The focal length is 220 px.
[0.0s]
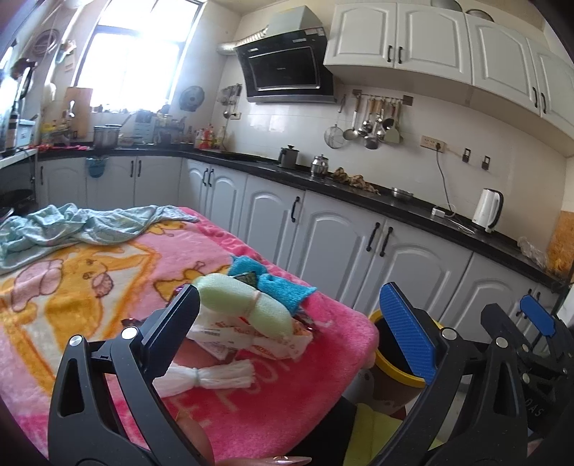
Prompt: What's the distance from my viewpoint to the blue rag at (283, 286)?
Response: 33.9 centimetres

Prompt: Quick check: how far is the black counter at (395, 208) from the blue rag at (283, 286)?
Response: 63.7 centimetres

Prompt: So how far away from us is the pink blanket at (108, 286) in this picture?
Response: 29.6 centimetres

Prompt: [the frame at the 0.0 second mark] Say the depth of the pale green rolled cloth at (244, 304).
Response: 24.0 centimetres

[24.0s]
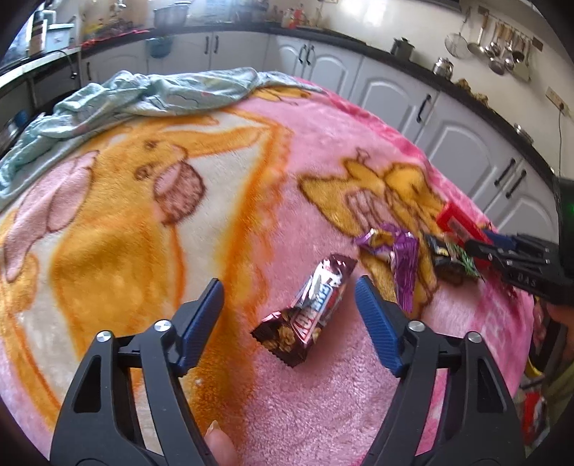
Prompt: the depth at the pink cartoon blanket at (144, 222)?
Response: 14.4 centimetres

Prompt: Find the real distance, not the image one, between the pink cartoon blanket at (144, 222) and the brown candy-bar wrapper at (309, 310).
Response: 13.5 centimetres

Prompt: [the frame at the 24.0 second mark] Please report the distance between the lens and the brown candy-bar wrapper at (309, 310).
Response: 11.8 centimetres

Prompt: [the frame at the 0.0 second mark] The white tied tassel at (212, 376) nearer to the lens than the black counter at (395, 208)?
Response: Yes

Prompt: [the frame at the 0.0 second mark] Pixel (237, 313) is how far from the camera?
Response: 23.8 centimetres

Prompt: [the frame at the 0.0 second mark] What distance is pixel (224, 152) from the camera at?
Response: 152.8 centimetres

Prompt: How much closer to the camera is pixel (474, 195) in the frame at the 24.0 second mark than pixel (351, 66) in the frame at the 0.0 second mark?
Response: 43.1 centimetres

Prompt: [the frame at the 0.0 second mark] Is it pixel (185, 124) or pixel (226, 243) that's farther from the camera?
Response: Pixel (185, 124)

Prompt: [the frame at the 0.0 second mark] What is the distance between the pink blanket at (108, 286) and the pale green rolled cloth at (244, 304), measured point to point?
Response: 28.6 centimetres

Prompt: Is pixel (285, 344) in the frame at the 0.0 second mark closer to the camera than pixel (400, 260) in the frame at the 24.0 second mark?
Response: No

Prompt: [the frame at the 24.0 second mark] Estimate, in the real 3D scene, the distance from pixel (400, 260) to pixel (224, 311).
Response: 11.5 centimetres

